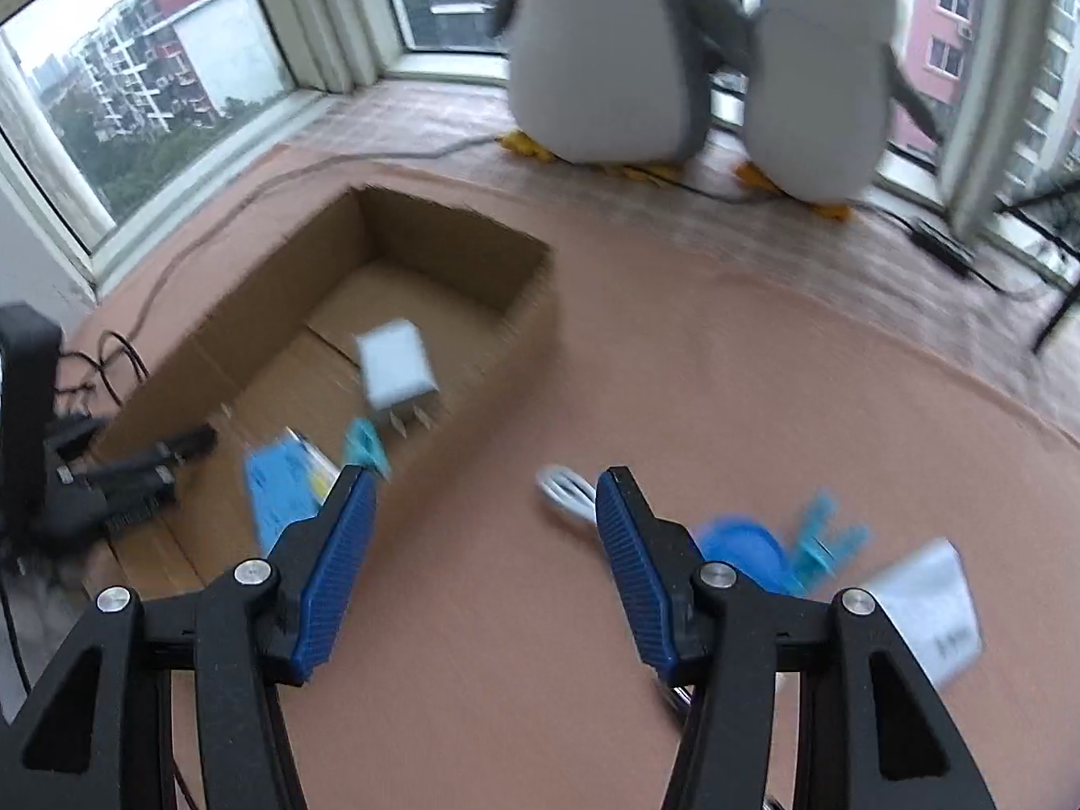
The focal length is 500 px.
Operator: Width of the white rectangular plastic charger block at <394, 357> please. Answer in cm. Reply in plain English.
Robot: In reality, the white rectangular plastic charger block at <394, 357> is 3.6 cm wide.
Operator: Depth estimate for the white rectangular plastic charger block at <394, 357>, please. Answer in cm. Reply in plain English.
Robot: The depth of the white rectangular plastic charger block at <394, 357> is 26.3 cm.
